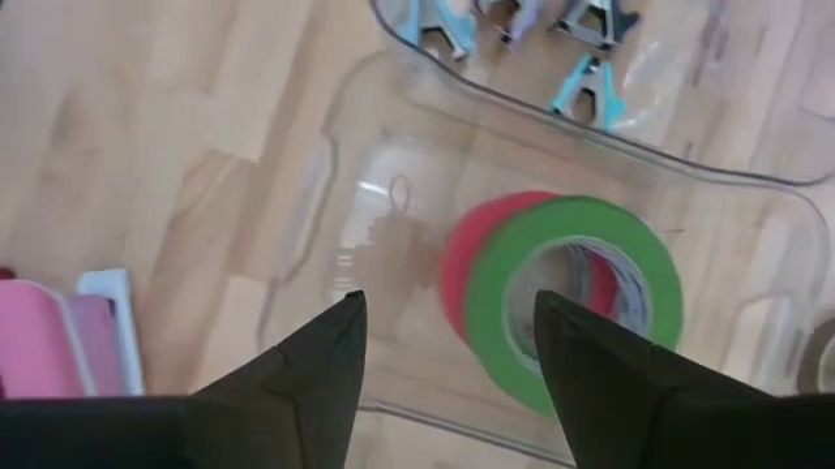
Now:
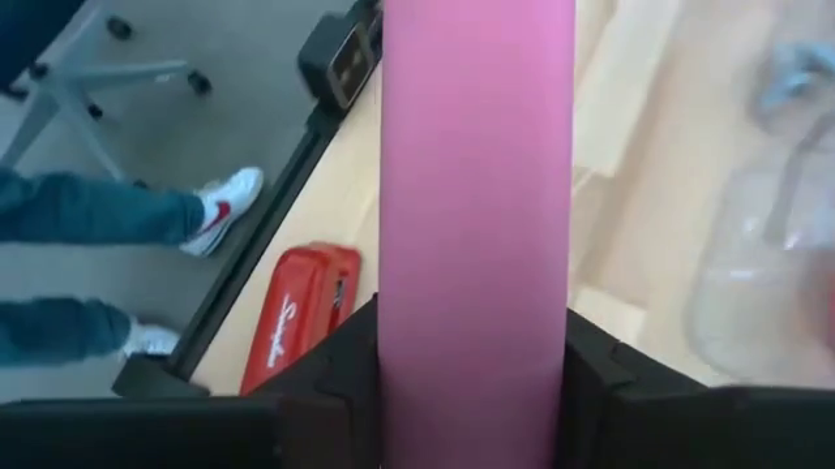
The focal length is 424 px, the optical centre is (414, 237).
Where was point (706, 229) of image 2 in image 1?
[344, 206]
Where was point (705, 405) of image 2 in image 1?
on the gripper
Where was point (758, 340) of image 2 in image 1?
[382, 302]
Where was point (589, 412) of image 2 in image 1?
on the gripper
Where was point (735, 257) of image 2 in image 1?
[368, 230]
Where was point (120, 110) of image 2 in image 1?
out of view
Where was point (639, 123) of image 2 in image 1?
[284, 98]
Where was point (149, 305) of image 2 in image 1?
out of view
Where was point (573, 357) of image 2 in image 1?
on the gripper
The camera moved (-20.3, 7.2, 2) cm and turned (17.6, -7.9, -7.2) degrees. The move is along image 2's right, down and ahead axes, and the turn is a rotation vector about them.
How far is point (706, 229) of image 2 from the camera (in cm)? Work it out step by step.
Same point in image 1: (344, 206)
Lens distortion: small
With the camera's turn undone = (344, 206) rotated by (-17.6, 7.9, 7.2) degrees = (399, 333)
Shift in x = 399 - 706 = -307 px
Pixels from centre = 399 - 414 = -15 px
Depth = (focal length * move right - pixels from centre * move ahead) / shift = (424 * (-20.3) - (-15) * 2) / (-307) = (-8607.2 - (-30)) / (-307) = -8577.2 / (-307) = 27.9 cm
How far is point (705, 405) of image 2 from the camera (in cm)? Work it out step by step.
Same point in image 1: it moves with the camera, so can't triangulate
Estimated depth: about 4.6 cm
